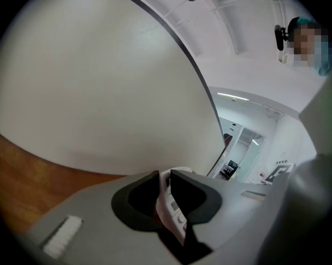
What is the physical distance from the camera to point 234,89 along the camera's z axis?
48.88 inches

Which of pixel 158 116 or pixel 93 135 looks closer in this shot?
pixel 93 135

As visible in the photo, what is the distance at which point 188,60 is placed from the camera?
4.76 inches

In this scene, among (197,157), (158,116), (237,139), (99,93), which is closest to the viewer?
(99,93)

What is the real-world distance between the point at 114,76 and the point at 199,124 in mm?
219

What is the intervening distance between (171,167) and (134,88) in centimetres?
21.6

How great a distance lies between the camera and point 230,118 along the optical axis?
2758 millimetres

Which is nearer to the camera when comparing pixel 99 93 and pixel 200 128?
pixel 99 93

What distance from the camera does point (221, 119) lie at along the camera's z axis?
3.077m

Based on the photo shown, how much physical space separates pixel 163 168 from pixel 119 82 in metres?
0.202

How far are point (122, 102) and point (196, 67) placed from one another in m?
0.160

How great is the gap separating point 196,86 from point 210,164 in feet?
2.098

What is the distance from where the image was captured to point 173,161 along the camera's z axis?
21.7 cm

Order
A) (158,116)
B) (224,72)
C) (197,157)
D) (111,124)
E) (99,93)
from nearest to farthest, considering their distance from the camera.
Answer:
(99,93), (111,124), (158,116), (197,157), (224,72)

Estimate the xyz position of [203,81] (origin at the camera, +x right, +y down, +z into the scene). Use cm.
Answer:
(8.8, -12.2, 16.6)

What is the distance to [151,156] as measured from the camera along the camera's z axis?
16.3 centimetres

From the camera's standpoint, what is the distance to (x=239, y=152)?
9.083ft

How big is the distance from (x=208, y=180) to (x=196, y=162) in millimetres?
309

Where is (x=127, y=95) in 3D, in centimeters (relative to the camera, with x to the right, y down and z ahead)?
(-4.9, -4.8, 9.4)

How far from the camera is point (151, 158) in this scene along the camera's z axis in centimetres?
16.4

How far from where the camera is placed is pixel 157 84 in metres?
0.111

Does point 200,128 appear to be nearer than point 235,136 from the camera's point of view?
Yes

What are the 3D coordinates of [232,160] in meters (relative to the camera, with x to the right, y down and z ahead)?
(2.909, 1.237, 2.913)
